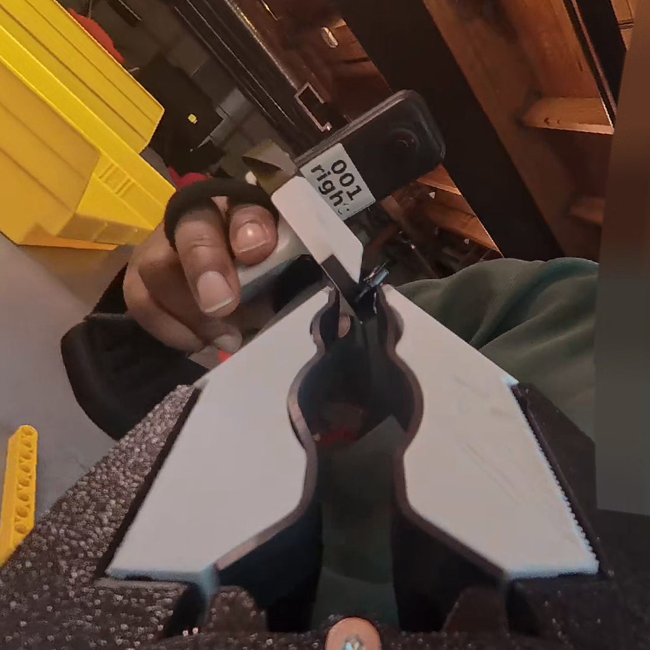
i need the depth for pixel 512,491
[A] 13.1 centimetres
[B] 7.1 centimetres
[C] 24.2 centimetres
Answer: B
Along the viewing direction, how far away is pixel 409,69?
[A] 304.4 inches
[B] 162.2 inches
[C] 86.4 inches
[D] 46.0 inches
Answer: B
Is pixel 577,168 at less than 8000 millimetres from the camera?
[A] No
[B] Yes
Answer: B
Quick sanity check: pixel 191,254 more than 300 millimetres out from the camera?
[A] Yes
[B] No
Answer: B
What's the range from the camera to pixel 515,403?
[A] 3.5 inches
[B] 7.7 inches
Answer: A
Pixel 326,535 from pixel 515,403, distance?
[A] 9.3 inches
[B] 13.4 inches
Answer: A
